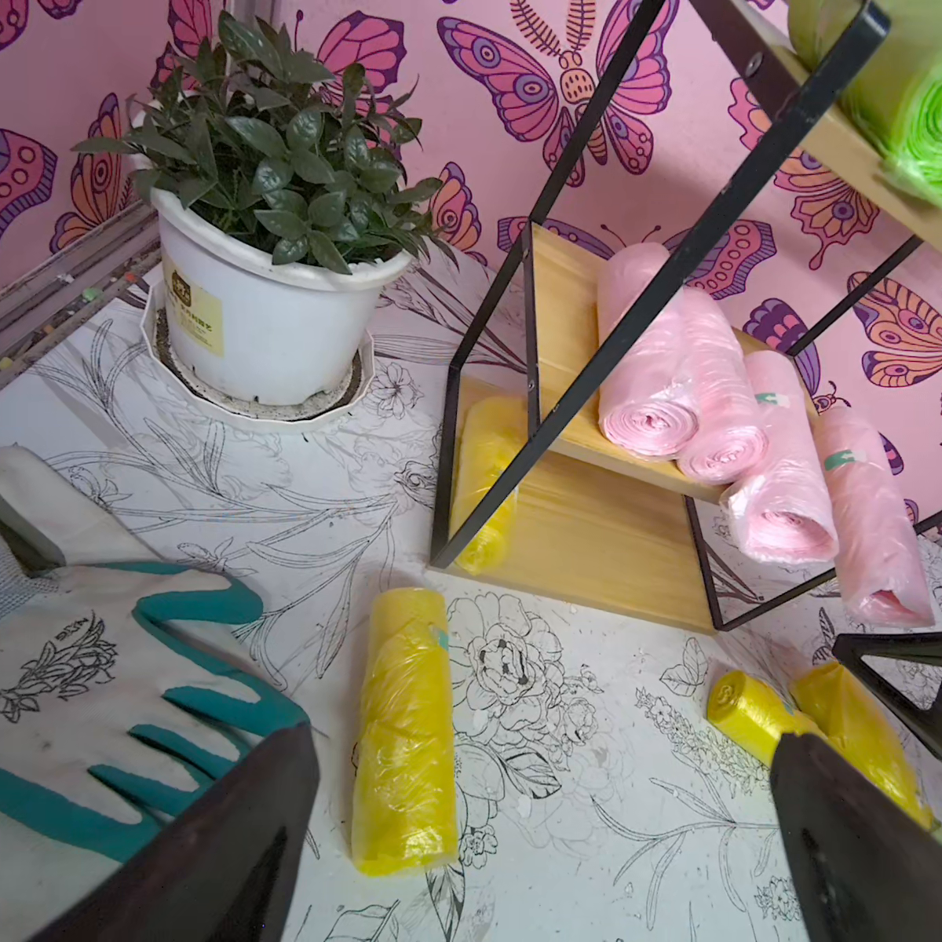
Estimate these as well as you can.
Scanning the gripper left-to-right across the camera view, does it line up with the labelled yellow roll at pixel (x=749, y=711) before or after crossing where it is now? Answer in JSON.
Answer: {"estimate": "after"}
From the camera's view, does the teal-fingered glove add to the count of things on the gripper's left side? Answer in JSON.
Answer: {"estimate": "yes"}
If a curtain were drawn across the photo starting from the left edge, would the labelled yellow roll be hidden before the centre is? Answer in JSON.
Answer: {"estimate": "no"}
At a constant speed, which of the teal-fingered glove or the labelled yellow roll would the camera reach sooner if heading straight for it? Answer in JSON.
Answer: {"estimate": "the teal-fingered glove"}
Assuming the teal-fingered glove and the labelled yellow roll were identical in real size, which would cover more pixels, the teal-fingered glove or the labelled yellow roll? Answer in JSON.
Answer: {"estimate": "the teal-fingered glove"}
